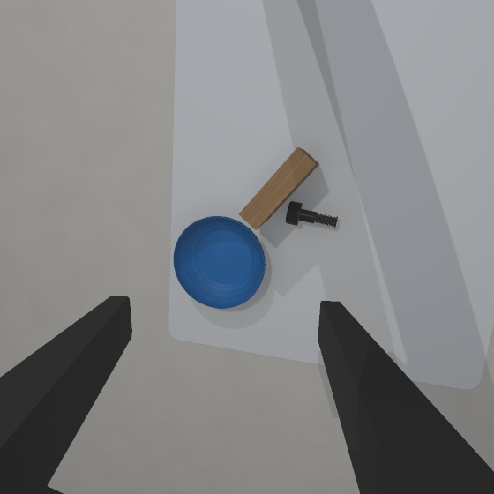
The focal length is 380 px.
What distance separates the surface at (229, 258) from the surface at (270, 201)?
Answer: 14.5 centimetres
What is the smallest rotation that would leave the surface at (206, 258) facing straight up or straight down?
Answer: 0°
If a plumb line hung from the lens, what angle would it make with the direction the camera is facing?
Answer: 18°
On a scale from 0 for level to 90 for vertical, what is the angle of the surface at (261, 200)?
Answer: 0°
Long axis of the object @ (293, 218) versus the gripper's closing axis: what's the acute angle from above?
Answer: 10°
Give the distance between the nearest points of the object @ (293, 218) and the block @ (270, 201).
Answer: 0.5 centimetres
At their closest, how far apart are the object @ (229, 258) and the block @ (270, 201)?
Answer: 2.1 centimetres
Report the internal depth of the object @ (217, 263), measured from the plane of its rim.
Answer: 3.3 centimetres
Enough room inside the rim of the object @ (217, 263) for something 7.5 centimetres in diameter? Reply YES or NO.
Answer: YES
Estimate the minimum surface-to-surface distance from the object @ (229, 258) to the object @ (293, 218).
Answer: 4.3 centimetres
